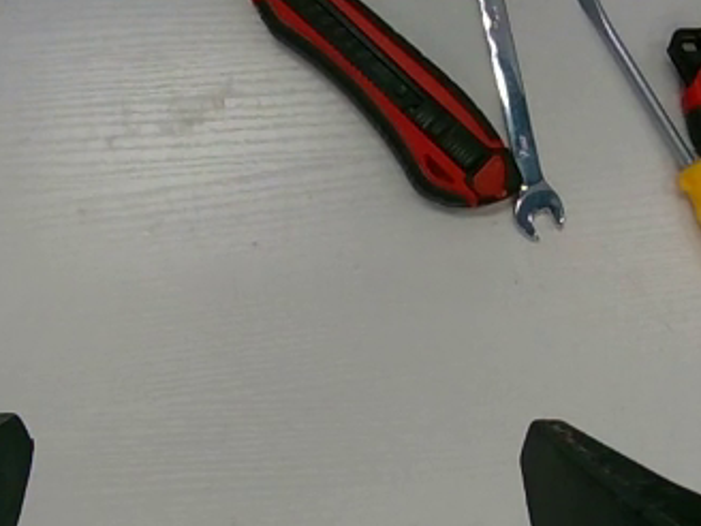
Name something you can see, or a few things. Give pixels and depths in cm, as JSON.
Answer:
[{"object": "wrench", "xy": [505, 73], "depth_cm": 36.6}, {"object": "orange screwdriver", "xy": [684, 155], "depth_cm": 36.2}, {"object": "red-black knife", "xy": [366, 65], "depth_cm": 34.8}]

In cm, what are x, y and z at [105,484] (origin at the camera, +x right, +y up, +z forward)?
(-10.5, -9.5, 34.7)

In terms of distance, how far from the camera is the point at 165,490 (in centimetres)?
34.8

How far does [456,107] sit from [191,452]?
18.0 cm

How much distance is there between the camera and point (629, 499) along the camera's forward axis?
0.337ft

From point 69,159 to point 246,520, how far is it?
17.3cm

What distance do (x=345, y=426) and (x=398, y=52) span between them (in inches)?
6.13

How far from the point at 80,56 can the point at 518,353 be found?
0.227 m

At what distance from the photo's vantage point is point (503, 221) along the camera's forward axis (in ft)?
1.186

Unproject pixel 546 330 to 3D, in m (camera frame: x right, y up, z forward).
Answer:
(0.082, -0.029, 0.358)

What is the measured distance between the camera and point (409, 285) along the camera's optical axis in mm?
358

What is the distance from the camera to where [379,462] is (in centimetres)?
35.1

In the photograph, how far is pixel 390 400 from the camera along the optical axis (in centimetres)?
35.4

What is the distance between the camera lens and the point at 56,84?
0.361 metres

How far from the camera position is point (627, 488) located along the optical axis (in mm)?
106
